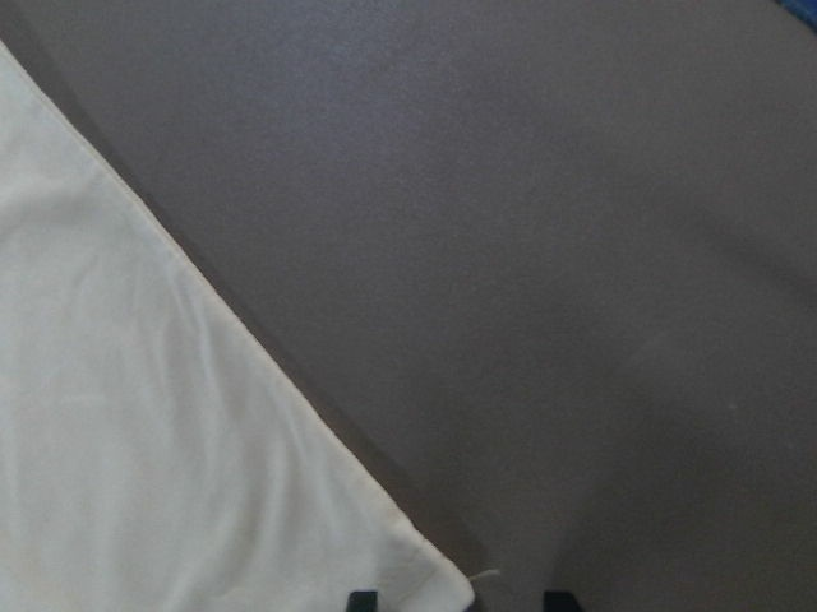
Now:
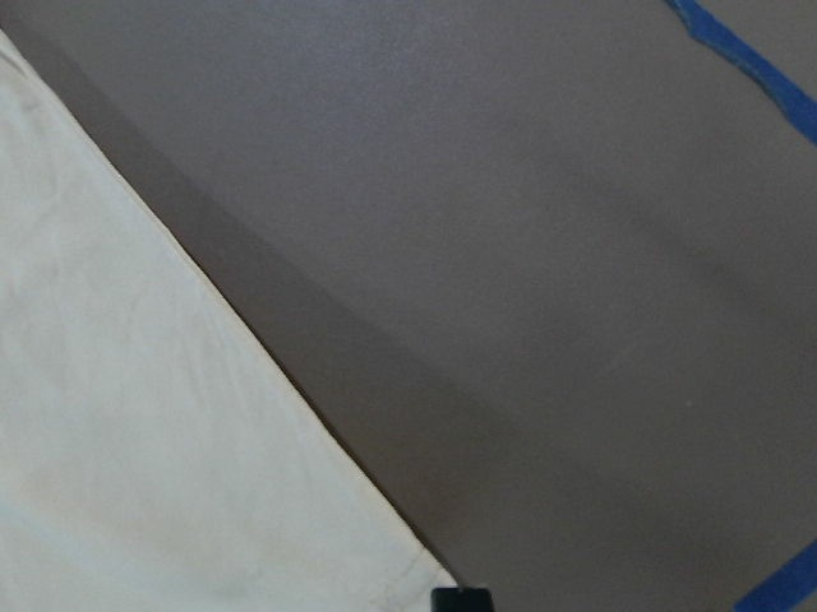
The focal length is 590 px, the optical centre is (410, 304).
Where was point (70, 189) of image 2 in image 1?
[5, 152]
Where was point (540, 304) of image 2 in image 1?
[549, 284]
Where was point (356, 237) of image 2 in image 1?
[332, 206]
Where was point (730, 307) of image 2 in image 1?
[780, 289]
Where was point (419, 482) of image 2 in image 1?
[399, 499]
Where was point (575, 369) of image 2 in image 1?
[590, 362]
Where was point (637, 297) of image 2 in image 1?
[666, 277]
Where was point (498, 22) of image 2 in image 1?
out of view
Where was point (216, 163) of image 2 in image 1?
[172, 123]
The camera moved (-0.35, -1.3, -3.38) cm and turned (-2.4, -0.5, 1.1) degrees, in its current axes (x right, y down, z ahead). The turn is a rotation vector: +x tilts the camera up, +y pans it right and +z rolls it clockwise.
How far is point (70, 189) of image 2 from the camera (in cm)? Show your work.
Match in image 1: (5, 152)
Lens distortion: small
With the camera's turn undone = (5, 152) rotated by (2.4, 0.5, -1.1) degrees = (5, 134)
Shift in x = 5 - 70 = -65 px
Pixels from centre = 5 - 410 = -405 px
Depth = (focal length × move right - pixels from centre × move ahead) / shift = (590 × (-0.35) - (-405) × (-3.38)) / (-65) = (-206.5 - 1368.9) / (-65) = -1575.4 / (-65) = 24.2 cm
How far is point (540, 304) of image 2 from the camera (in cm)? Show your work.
Match in image 1: (549, 284)
Lens distortion: small
With the camera's turn undone = (549, 284) rotated by (2.4, 0.5, -1.1) degrees = (554, 256)
Shift in y = 256 - 304 = -48 px
Pixels from centre = 256 - 304 = -48 px
Depth = (focal length × move down - pixels from centre × move ahead) / shift = (590 × (-1.3) - (-48) × (-3.38)) / (-48) = (-767 - 162.24) / (-48) = -929.24 / (-48) = 19.4 cm
